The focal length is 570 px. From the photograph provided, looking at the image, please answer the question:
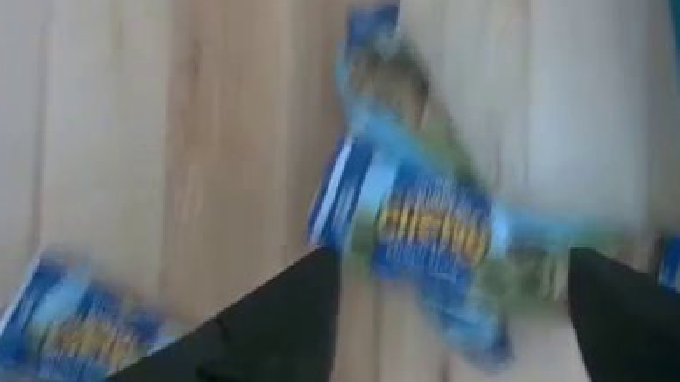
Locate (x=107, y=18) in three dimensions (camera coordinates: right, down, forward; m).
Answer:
(-0.083, -0.063, 0.213)

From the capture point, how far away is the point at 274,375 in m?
0.071

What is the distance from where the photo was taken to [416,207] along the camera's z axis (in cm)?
17.0

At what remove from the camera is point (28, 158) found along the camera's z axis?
0.708ft

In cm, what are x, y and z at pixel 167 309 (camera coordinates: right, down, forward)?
(-6.1, 4.2, 21.2)

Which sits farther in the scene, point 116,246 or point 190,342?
point 116,246

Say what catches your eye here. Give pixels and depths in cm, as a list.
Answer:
- blue bar [426, 225]: 16.9 cm

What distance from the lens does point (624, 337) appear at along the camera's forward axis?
8.0 cm

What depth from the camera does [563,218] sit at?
20.0 cm

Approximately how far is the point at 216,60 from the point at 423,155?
0.279ft

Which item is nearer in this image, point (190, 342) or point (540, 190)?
point (190, 342)

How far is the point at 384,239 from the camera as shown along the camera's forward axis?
0.562 ft

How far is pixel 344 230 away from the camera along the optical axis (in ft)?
0.576

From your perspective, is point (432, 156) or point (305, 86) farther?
point (305, 86)

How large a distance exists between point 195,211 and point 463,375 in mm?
113

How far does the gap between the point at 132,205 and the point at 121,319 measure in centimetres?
4.0

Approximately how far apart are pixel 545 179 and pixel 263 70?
0.109 metres

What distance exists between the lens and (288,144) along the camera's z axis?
0.208 m
